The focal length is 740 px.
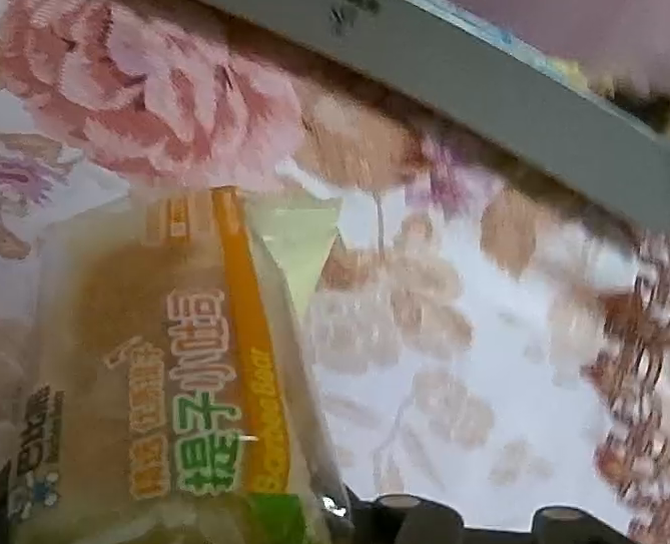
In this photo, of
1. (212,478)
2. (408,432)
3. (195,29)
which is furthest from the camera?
(195,29)

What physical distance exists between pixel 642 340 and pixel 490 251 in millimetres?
89

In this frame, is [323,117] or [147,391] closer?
[147,391]

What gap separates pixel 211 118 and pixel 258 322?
0.205 meters

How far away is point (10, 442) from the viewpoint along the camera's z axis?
0.522ft

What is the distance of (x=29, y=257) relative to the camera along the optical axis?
0.725ft

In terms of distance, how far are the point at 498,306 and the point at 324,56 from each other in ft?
0.426

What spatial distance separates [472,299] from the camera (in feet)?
1.036

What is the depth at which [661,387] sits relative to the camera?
13.25 inches

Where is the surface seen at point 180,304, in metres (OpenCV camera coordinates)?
(-0.026, 0.005, 0.122)

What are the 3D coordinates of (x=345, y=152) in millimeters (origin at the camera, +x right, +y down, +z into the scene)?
(5, -50, 312)

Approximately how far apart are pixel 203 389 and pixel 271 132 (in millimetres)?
221

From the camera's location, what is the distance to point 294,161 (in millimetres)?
314

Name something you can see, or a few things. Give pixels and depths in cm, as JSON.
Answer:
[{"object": "bread packet", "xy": [171, 378], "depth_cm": 10.8}, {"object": "grey tray", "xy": [362, 36], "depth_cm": 28.5}]

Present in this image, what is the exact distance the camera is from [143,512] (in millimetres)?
89

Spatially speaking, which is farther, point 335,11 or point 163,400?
point 335,11

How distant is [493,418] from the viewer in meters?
0.265

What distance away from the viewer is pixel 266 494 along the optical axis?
0.307 feet
